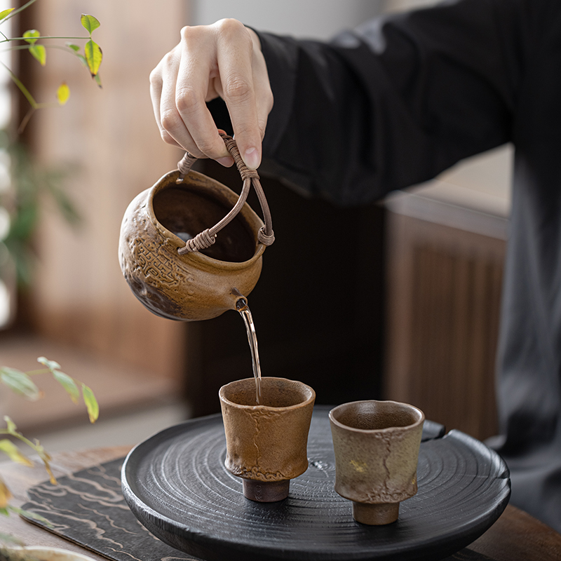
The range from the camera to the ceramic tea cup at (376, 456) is 68.0 centimetres.
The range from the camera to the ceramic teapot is 72.6 centimetres.
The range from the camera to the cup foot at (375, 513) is 69.9 centimetres.
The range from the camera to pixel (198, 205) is 80.4 centimetres.
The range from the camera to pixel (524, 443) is 104.6 centimetres.
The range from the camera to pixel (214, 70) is 79.1 centimetres.
